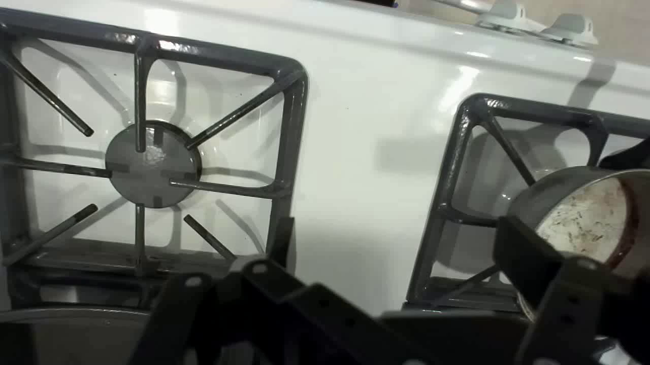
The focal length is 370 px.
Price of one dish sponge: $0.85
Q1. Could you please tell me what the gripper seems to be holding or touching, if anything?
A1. It seems to be at the metal pot on the right, though contact is unclear.

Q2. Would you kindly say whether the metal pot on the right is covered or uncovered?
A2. Uncovered

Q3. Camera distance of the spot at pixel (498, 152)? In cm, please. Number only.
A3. 38

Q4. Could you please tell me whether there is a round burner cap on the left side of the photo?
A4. Yes, there is.

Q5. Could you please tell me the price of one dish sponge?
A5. $0.85

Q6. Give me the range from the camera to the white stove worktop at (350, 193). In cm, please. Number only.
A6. 38

